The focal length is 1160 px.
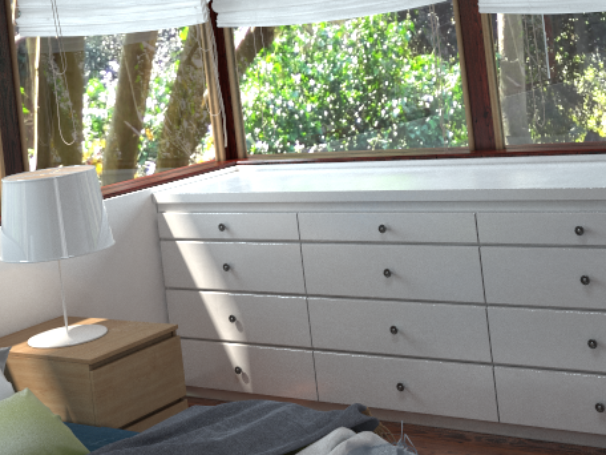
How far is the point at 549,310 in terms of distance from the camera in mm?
4039

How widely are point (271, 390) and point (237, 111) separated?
1417 mm

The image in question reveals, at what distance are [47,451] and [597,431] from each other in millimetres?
1801

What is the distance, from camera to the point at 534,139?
15.4ft

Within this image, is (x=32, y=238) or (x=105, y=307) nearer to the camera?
(x=32, y=238)

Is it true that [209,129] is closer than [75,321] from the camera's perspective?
No

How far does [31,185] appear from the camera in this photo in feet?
13.1

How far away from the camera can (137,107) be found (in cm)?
514

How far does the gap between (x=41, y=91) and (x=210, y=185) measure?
84 cm

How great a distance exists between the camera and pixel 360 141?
17.1 feet

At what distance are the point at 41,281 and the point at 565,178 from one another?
201 cm

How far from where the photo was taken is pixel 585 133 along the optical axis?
15.0 feet

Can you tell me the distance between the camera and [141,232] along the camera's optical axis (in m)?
4.98

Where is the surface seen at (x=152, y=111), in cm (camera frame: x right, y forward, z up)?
(-68, 521, 52)

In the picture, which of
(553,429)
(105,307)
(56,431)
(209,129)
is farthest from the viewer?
(209,129)

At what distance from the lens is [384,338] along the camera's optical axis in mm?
4456

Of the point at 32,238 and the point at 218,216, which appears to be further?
the point at 218,216

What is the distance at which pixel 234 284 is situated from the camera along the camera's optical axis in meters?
4.84

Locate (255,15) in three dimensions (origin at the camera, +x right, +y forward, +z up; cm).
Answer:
(-22, 528, 97)

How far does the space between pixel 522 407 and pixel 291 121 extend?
72.3 inches

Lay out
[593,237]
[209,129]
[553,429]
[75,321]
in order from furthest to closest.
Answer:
[209,129] → [75,321] → [553,429] → [593,237]

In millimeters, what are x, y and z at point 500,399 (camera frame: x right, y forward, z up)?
(690, 4220, -587)

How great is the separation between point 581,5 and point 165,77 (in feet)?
6.33
